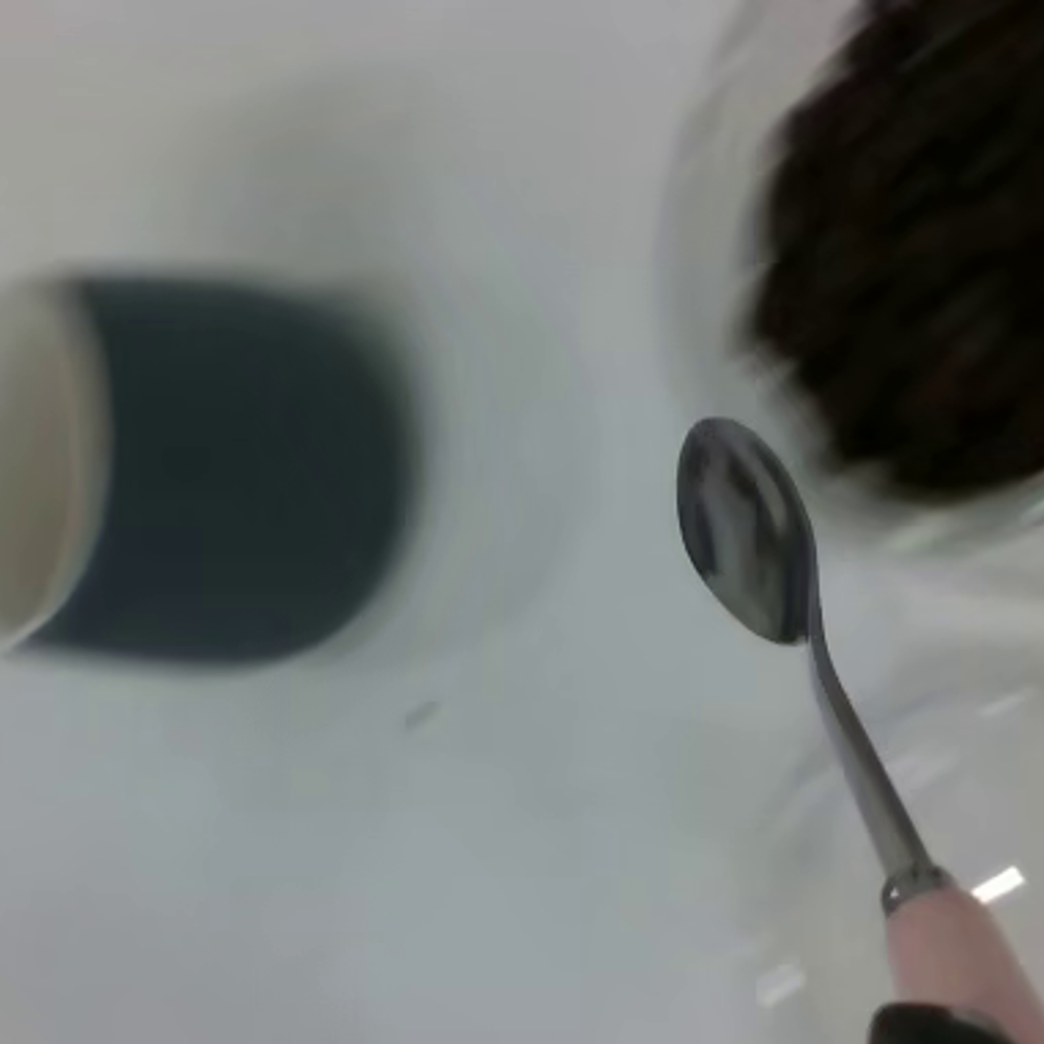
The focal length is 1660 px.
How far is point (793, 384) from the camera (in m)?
0.25
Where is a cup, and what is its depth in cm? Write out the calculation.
Location: (171, 453)
Opposite edges: (157, 659), (185, 279)
Size in pixels = sqrt((185 - 157)^2 + (659 - 279)^2) = 381 px
Actual size: about 8.7 cm
Distance from the camera = focal length * actual size / size in pixels = 1660 * 8.7 / 381 = 37.9 cm
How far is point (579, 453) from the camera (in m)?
0.36
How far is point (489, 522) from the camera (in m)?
0.38
